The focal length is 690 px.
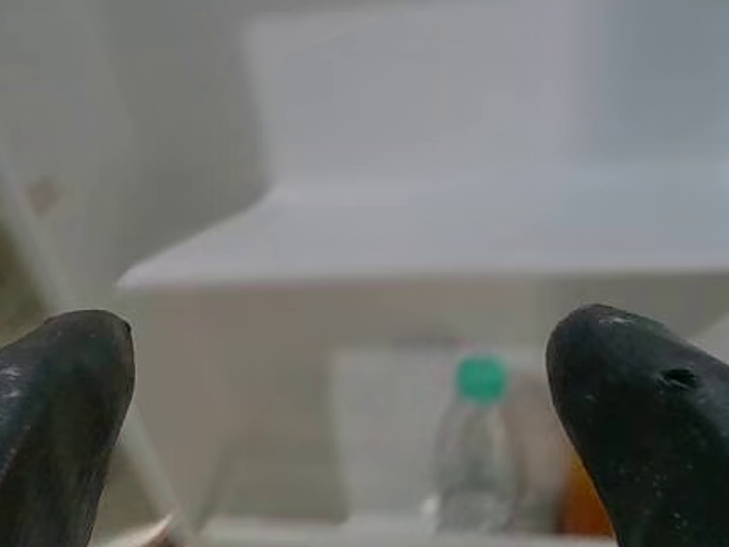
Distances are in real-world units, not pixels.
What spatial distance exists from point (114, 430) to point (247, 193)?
25.8 centimetres

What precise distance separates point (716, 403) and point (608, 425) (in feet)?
0.06

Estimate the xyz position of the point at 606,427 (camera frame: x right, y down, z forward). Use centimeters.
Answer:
(3.0, 1.9, 8.8)

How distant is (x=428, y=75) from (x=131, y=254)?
0.17 m

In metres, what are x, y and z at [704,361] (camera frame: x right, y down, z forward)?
(0.037, 0.010, 0.078)

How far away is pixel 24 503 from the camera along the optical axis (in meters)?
0.06

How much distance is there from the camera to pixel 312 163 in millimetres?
336

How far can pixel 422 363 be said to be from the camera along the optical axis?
0.42m

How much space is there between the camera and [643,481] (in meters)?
0.08

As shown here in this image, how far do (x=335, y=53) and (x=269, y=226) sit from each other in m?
0.08

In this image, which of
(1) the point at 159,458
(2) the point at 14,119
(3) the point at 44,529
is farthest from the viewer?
(1) the point at 159,458

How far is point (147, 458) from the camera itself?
40.6cm

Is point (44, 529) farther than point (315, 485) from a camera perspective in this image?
No

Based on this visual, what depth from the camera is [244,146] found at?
1.086ft

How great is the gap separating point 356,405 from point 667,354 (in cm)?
38.6

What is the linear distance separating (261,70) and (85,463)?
0.26 m

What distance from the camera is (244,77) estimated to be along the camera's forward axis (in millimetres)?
313

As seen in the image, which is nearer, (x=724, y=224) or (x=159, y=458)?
(x=724, y=224)

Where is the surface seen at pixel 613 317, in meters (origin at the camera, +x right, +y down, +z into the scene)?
(0.033, 0.006, 0.095)

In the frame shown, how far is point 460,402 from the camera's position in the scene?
412 mm

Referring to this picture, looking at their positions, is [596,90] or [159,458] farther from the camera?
[159,458]

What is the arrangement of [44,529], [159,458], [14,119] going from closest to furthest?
[44,529], [14,119], [159,458]

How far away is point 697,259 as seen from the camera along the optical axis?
292 mm
